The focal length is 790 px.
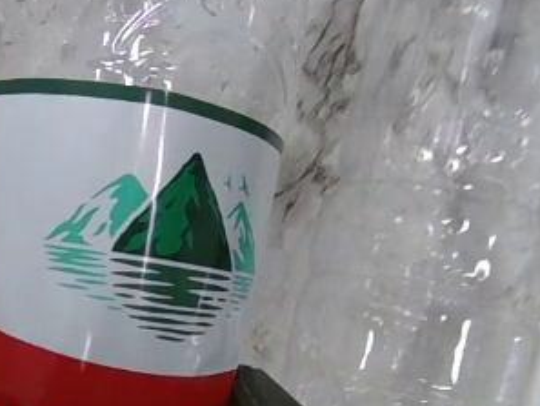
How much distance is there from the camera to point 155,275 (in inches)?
4.52

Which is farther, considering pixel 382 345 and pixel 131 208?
pixel 382 345

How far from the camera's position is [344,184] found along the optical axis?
260 millimetres

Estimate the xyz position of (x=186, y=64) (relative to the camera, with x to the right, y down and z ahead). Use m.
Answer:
(-0.013, -0.021, 0.120)

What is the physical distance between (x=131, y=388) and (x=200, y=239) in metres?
0.025

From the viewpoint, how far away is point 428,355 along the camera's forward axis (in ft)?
0.850

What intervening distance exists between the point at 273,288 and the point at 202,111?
0.135 metres

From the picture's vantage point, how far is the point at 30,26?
0.119 meters

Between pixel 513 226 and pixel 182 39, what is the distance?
18.1 centimetres

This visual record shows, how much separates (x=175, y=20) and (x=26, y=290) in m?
0.046

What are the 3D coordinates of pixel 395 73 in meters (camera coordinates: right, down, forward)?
(0.038, -0.041, 0.271)

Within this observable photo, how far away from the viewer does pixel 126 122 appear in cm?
11.5

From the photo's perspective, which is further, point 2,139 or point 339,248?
point 339,248

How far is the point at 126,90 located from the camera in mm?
116

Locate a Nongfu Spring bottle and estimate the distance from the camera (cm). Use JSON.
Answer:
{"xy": [119, 297], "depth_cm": 11.2}

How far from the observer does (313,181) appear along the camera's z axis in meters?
0.258

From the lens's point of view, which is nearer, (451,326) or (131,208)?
(131,208)

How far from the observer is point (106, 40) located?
11.8cm

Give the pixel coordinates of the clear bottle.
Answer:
(464, 206)
